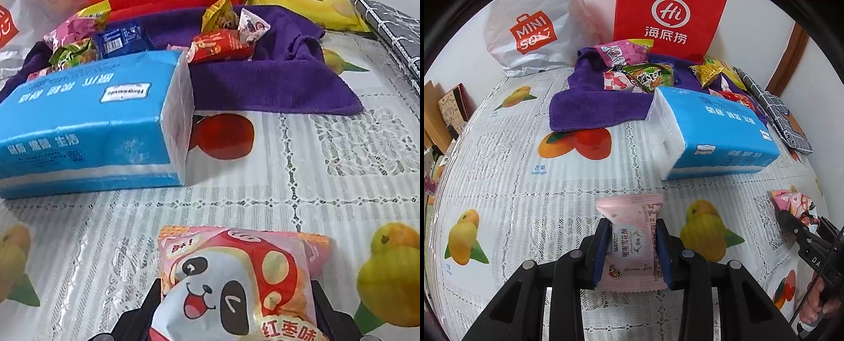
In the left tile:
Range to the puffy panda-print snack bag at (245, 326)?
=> 6.9 centimetres
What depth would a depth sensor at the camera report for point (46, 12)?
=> 35.3 centimetres
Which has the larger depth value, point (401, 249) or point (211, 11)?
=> point (211, 11)
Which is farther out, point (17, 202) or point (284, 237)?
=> point (17, 202)
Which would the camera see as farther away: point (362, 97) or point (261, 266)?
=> point (362, 97)
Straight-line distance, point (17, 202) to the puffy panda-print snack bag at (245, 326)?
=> 19.8 centimetres
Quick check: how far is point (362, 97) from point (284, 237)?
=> 19.4 centimetres
